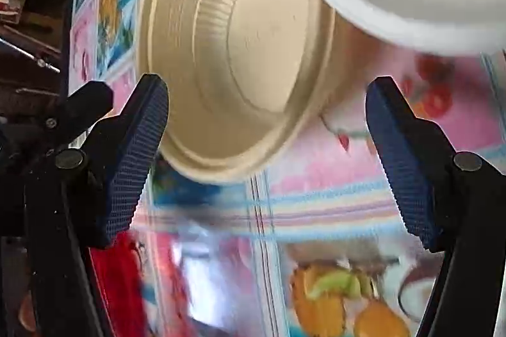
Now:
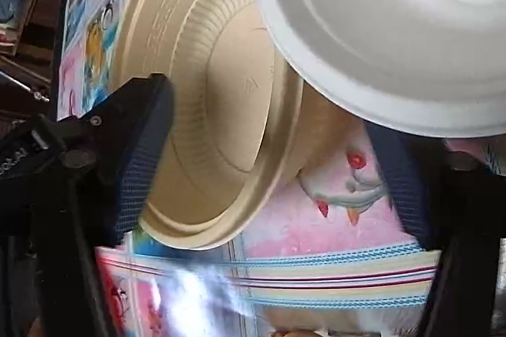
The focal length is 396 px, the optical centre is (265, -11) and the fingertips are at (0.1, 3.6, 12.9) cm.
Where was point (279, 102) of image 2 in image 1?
[312, 48]
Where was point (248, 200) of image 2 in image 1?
[276, 136]
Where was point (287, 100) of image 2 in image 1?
[319, 46]
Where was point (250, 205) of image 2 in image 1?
[278, 141]
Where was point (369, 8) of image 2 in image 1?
out of view
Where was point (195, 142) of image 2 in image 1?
[221, 87]
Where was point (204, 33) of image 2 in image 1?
out of view
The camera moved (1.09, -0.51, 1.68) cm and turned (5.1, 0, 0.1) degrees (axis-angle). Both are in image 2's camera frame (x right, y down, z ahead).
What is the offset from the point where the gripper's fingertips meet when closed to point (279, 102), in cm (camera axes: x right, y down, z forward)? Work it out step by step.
Match in image 1: (312, 48)
Lens distortion: small
Without the rotation = (312, 48) rotated by (-5.1, 0, -0.1) degrees = (313, 85)
Parallax in x = 313 - 279 = 34 px
Pixels from centre = 313 - 265 = 48 px
Depth = (focal length * move right - pixels from centre * move ahead) / parallax = (396 * 1.09 - 48 * 1.68) / 34 = (431.64 - 80.64) / 34 = 351 / 34 = 10.3 cm
Right of the camera = (x - centre x) * depth / focal length = (279 - 265) * 10.3 / 396 = 0.4 cm
Down from the camera = (y - centre y) * depth / focal length = (102 - (-11)) * 10.3 / 396 = 2.9 cm
Offset = (right, down, depth) - fingertips = (0.4, 2.9, 10.3) - (0.1, 3.6, 12.9) = (0.3, -0.7, -2.6) cm
Is that point where the fingertips would close? maybe
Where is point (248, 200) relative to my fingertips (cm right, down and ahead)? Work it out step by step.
Match in image 1: (276, 136)
Lens distortion: too large to triangulate
Depth ~ 11.0 cm
Right of the camera ~ -0.5 cm
Down from the camera ~ 6.5 cm
Offset = (right, down, depth) - fingertips = (-0.5, 6.5, 11.0) - (0.1, 3.6, 12.9) = (-0.6, 2.9, -1.9) cm
Is that point where the fingertips would close? no
